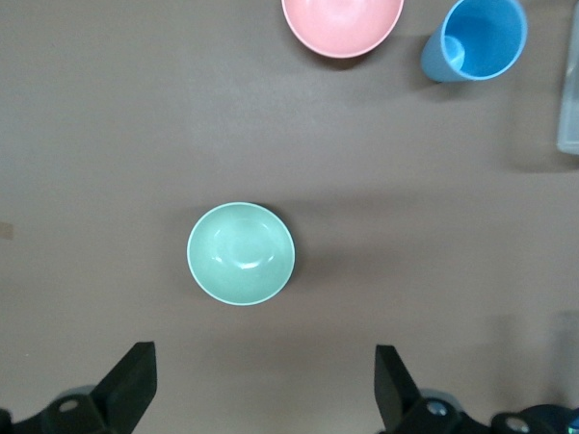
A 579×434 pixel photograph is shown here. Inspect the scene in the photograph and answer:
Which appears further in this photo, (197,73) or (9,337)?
(9,337)

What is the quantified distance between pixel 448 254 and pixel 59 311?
0.57m

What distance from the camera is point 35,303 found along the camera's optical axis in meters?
0.54

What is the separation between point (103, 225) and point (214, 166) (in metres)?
0.18

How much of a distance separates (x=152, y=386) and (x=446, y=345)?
0.51 meters

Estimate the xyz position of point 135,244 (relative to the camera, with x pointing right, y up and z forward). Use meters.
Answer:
(-0.216, -0.039, 0.522)

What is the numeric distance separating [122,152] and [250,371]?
364mm

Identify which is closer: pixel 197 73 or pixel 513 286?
pixel 197 73

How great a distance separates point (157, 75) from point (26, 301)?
14.93 inches

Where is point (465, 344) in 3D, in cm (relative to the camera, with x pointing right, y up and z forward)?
(26.0, -18.9, 54.4)

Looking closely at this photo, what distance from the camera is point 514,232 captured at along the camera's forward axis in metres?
0.51

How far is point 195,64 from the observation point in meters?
0.47

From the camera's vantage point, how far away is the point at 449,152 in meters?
0.49

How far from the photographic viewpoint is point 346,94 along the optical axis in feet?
1.56

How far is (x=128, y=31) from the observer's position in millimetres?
465

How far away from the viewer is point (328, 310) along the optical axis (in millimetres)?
537

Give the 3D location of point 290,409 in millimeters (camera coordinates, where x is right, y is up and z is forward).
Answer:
(2, -297, 572)

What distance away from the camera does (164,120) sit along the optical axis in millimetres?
487

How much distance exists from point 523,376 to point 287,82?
21.69 inches

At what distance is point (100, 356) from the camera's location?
1.833ft

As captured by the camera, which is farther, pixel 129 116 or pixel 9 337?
pixel 9 337
